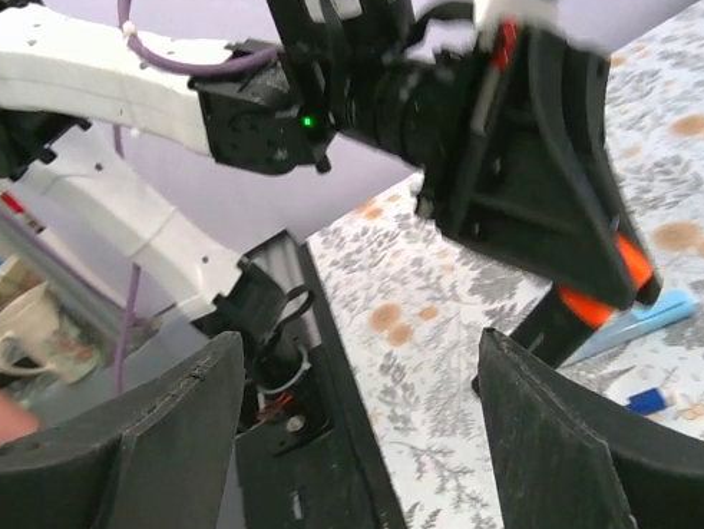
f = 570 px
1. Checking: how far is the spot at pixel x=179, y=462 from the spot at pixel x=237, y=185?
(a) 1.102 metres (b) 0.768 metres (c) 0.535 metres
b
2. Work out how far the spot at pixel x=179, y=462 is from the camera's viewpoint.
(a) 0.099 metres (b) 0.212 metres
a
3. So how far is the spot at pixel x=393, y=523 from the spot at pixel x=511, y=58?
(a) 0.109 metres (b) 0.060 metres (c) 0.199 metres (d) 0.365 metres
d
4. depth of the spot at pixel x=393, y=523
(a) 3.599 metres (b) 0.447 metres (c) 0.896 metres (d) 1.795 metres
b
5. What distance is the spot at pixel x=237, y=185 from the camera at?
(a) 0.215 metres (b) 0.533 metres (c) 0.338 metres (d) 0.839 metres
d
